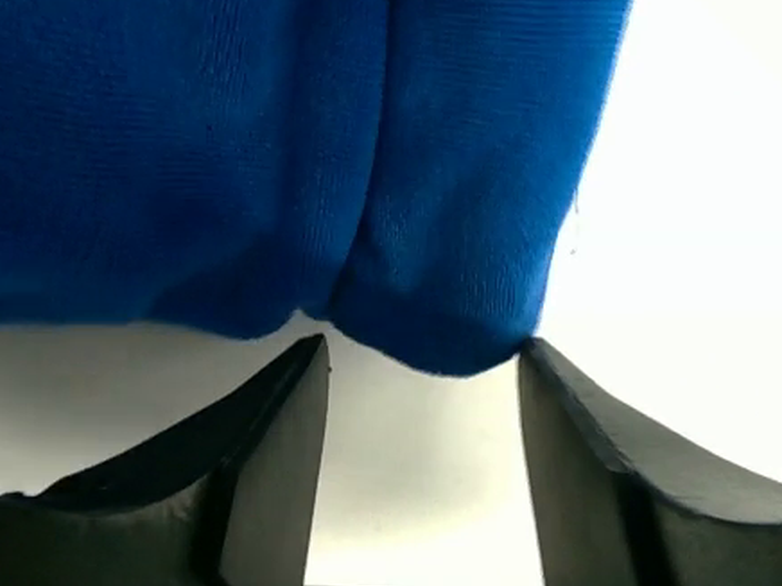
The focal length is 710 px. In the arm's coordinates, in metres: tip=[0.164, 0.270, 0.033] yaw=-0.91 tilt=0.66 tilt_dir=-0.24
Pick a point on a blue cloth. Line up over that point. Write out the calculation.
Blue cloth: at (221, 81)
Going straight down, the gripper lands at: (422, 355)
Offset right in the picture ≈ -0.032 m
Offset up in the picture ≈ 0.059 m
Picture right, in the arm's axes = (cos(yaw), sin(yaw)) = (cos(-0.91), sin(-0.91)) = (0.614, -0.790)
Picture up, in the arm's axes = (-sin(yaw), cos(yaw)) = (0.790, 0.614)
Move = offset right × picture right + offset up × picture up = -0.032 × (0.614, -0.790) + 0.059 × (0.790, 0.614) = (0.027, 0.062) m
Target = tip + move = (0.164, 0.270) + (0.027, 0.062) = (0.191, 0.332) m
Length of the move = √(0.027² + 0.062²) = 0.068 m
Lined up before moving (within 0.02 m)? 0.068 ≥ 0.02, so no
